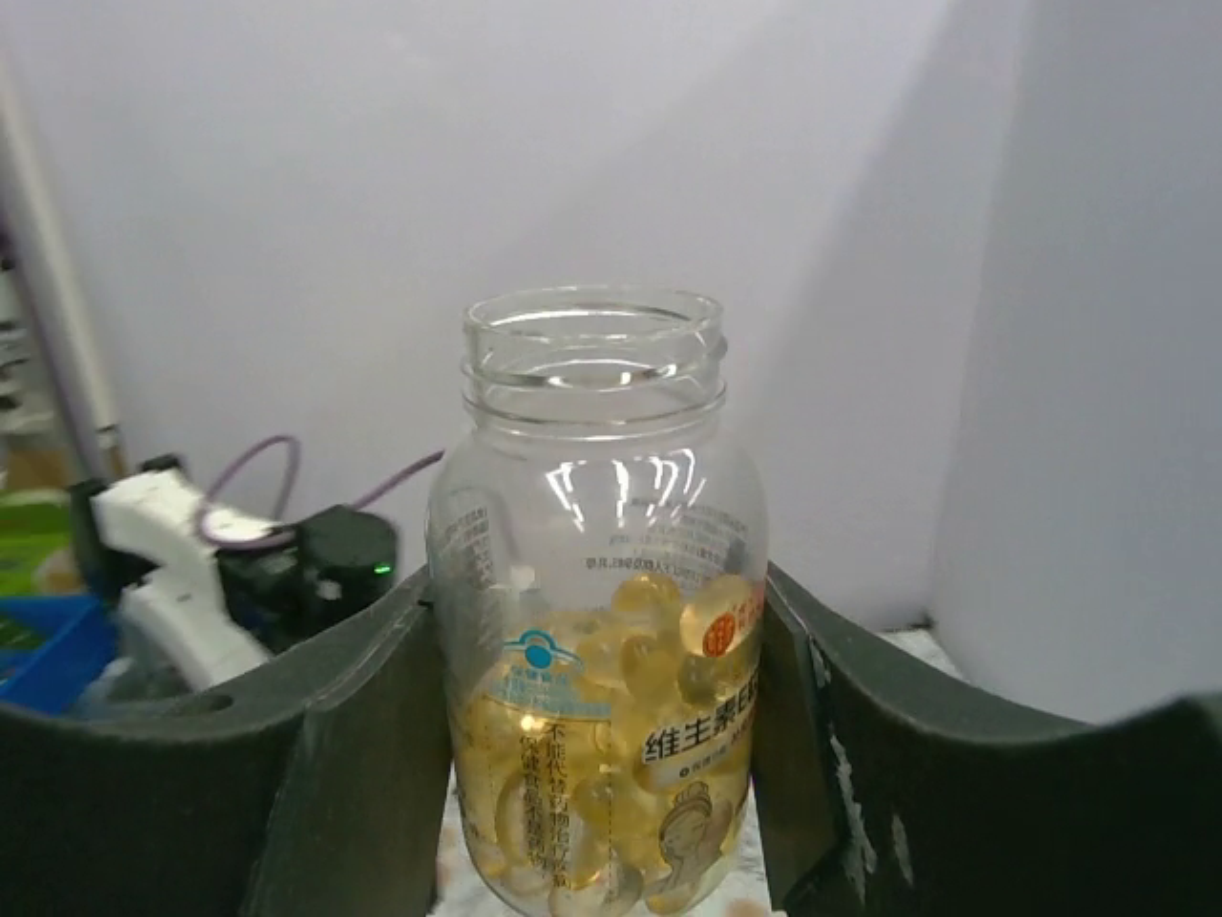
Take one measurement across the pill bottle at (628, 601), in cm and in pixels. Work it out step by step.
Real size: about 4.7 cm
Endpoints: (436, 601), (762, 601)
Size in the image = 762 - 436 = 326 px
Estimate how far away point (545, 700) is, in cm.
10.0
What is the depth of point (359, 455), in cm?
78.6
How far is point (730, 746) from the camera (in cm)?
10.9
